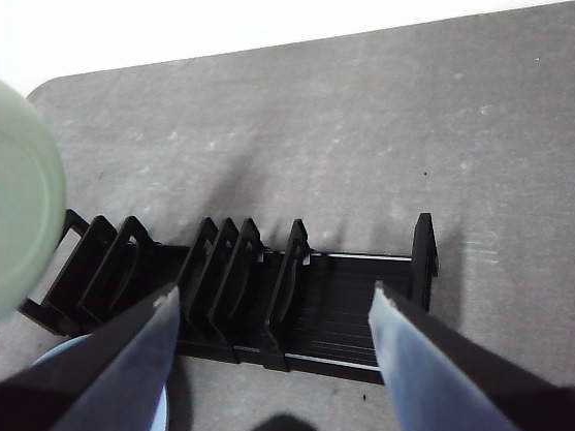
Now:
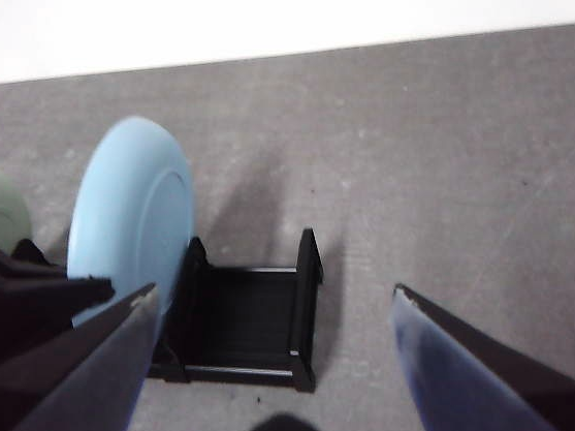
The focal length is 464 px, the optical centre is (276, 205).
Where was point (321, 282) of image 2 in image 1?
[436, 274]
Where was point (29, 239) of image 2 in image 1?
[135, 216]
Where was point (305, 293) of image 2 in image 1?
[423, 284]
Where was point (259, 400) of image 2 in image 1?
[365, 398]
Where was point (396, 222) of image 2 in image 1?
[529, 210]
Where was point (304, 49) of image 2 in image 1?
[414, 20]
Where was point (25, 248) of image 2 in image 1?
[131, 225]
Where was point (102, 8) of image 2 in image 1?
out of view
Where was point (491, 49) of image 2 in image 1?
out of view
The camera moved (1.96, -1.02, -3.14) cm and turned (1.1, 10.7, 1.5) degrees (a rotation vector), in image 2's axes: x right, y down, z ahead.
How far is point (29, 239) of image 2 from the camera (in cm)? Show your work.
In image 1: (135, 216)
Lens distortion: small
With the camera's turn undone = (135, 216) rotated by (-1.1, -10.7, -1.5) degrees = (34, 231)
Shift in y = 231 - 239 = -8 px, too small to triangulate
Depth by eye ≈ 48.7 cm
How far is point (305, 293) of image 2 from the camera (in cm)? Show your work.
In image 1: (423, 284)
Lens distortion: small
With the camera's turn undone = (423, 284) rotated by (-1.1, -10.7, -1.5) degrees = (334, 287)
Shift in x = 334 - 305 = 29 px
Pixels from centre = 334 - 276 = 58 px
Depth = (focal length · move right - pixels from centre · move ahead) / shift = (464 · 1.96 - 58 · (-3.14)) / 29 = (909.44 - (-182.12)) / 29 = 1091.56 / 29 = 37.6 cm
